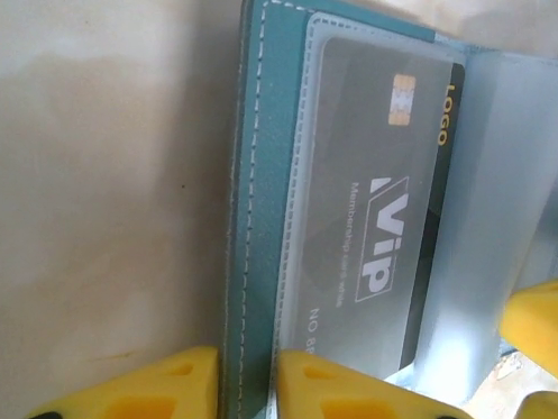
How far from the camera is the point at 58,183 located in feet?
0.241

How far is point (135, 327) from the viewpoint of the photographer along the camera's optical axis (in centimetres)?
8.8

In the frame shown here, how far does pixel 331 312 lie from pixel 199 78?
2.30 inches

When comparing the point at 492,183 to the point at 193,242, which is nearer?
the point at 193,242

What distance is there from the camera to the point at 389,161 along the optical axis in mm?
101

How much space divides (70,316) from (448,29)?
0.112 metres

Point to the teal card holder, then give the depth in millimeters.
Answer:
(254, 157), 77 millimeters

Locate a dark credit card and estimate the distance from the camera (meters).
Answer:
(377, 213), 0.103 meters

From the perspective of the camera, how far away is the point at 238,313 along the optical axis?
0.274 feet

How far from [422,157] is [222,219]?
0.052 m

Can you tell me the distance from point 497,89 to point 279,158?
6.7cm

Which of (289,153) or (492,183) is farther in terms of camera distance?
(492,183)

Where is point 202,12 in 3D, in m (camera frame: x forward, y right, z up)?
(0.080, -0.014, 0.036)

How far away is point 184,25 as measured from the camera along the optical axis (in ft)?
0.260

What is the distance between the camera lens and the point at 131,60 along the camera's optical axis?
75 millimetres

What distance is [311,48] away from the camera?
0.078m

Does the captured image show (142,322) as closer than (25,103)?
No

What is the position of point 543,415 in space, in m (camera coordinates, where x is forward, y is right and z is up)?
(0.090, 0.052, -0.040)

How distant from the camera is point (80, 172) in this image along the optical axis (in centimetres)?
7.5
